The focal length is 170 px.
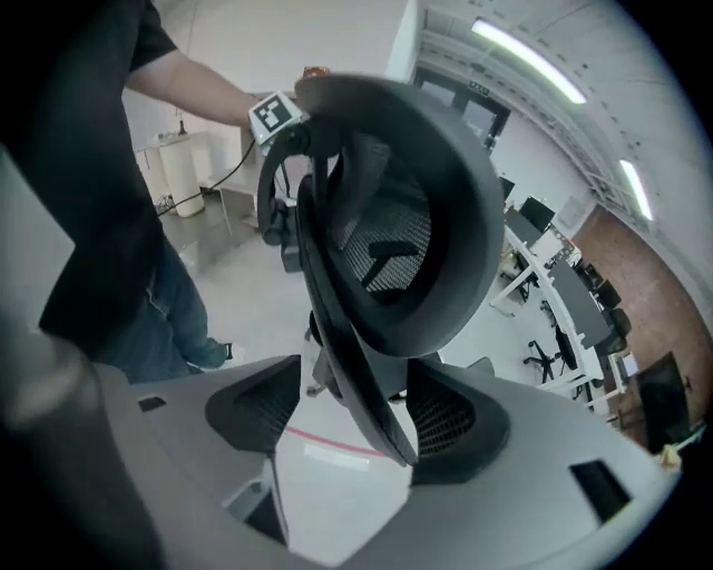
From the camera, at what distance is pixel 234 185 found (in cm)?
97.9

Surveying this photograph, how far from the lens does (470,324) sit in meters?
1.582

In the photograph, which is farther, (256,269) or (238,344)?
(256,269)

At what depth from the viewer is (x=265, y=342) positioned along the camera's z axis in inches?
40.03

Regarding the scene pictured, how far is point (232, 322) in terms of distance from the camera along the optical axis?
3.385ft

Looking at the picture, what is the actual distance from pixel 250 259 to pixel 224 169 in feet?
3.320

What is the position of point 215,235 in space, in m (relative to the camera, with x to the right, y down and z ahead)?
(-1.351, -0.440, 1.357)

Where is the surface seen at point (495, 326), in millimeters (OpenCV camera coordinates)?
(1676, 550, 1620)

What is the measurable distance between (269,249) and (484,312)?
2.508m

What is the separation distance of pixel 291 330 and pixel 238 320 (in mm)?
392

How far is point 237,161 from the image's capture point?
121.1cm

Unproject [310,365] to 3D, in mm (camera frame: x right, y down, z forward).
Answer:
(-276, 545, 992)

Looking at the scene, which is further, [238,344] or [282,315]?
[282,315]

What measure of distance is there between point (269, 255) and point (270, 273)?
0.763 feet

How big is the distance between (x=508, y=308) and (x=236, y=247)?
11.121 feet

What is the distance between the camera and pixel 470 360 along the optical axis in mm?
1326

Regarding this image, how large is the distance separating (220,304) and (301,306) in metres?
0.639

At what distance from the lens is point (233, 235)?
149.5 cm

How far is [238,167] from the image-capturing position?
112.4cm

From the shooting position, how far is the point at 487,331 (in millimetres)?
1566
